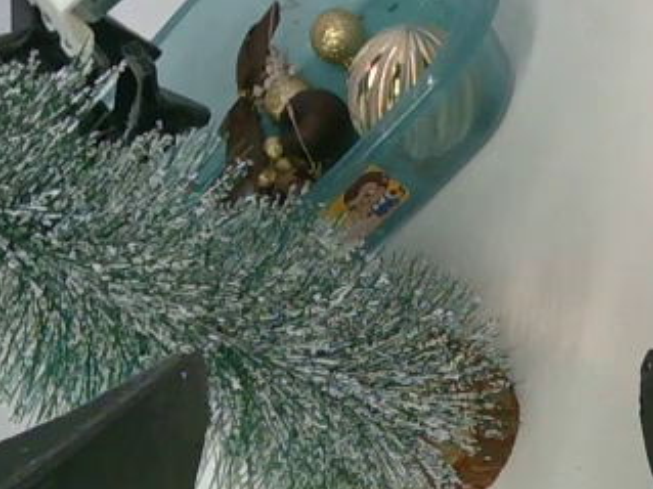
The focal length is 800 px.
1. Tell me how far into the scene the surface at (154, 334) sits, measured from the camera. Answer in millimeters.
277 millimeters
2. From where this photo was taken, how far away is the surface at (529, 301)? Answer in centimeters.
39.8 centimeters
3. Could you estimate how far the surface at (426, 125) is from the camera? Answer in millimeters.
424 millimeters
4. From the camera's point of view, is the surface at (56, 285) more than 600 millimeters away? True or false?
False
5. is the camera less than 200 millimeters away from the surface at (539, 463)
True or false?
False
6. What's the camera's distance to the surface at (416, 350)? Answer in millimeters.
311 millimeters
